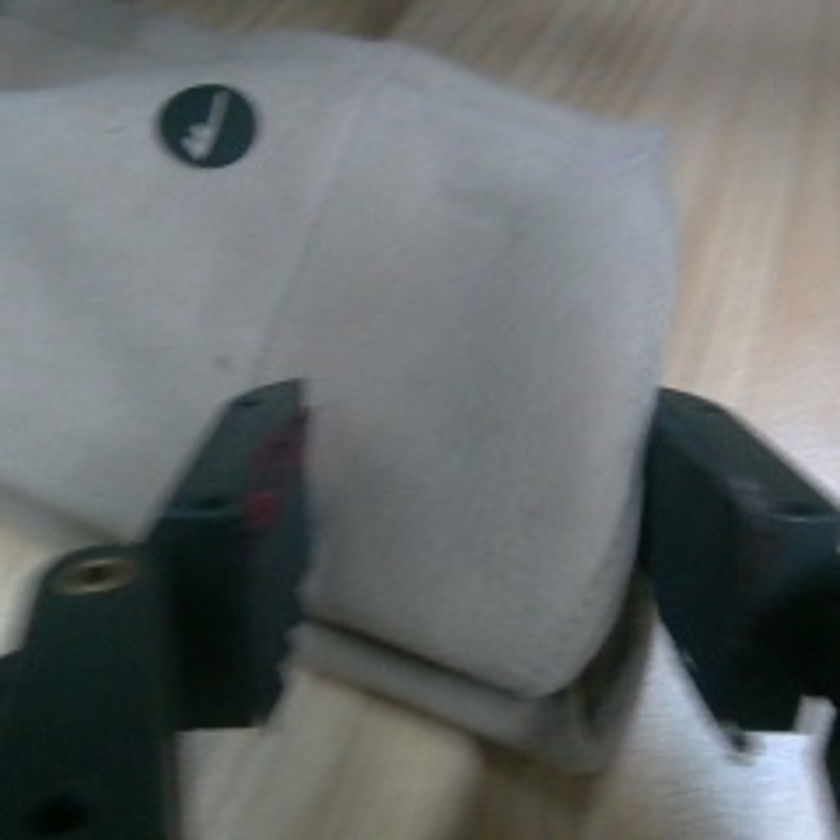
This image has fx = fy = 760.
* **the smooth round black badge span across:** 1.5 cm
